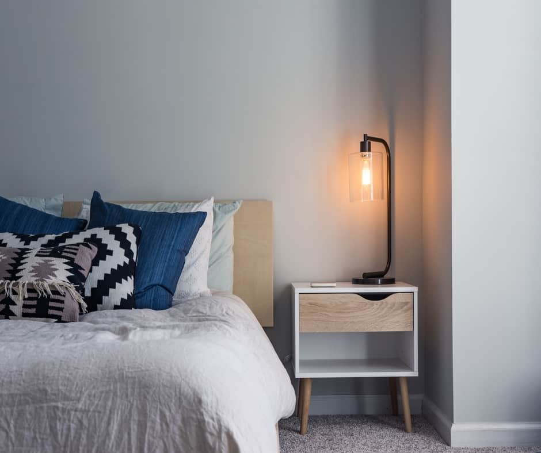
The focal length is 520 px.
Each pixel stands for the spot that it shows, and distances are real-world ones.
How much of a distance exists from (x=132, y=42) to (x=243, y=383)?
2030 mm

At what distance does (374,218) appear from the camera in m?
2.56

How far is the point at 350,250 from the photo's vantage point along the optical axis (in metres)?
2.55

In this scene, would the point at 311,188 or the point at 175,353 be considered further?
the point at 311,188

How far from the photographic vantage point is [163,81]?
2545mm

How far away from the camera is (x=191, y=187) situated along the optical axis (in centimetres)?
255

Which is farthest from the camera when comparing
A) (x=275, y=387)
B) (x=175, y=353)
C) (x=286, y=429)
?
(x=286, y=429)

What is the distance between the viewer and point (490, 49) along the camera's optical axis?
2.09 meters

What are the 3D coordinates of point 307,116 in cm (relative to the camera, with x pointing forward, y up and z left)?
(255, 53, -18)

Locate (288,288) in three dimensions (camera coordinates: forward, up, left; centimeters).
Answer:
(255, -30, -9)

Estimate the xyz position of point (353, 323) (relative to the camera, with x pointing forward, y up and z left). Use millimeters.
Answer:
(2217, -410, -349)

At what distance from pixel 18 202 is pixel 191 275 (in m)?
0.91

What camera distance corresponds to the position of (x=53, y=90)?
100 inches

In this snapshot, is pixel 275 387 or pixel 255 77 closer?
pixel 275 387

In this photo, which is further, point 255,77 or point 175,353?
point 255,77

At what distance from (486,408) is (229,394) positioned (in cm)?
152

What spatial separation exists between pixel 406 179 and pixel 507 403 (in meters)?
1.08

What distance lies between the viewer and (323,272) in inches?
100

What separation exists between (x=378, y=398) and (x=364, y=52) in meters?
1.67

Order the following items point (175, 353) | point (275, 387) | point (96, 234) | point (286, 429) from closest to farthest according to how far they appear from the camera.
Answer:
point (175, 353), point (275, 387), point (96, 234), point (286, 429)

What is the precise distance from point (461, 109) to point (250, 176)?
999 mm

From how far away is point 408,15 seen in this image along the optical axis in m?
2.56

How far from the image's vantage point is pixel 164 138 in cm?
255
